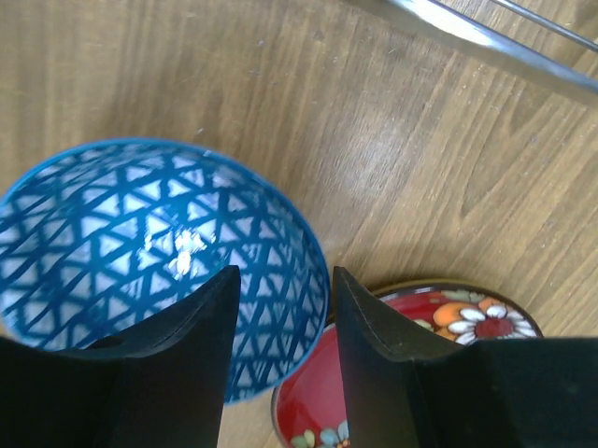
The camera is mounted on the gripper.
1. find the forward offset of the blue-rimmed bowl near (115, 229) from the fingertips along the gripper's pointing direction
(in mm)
28
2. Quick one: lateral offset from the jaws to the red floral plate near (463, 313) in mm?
93 right
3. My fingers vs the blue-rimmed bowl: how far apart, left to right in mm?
81 left
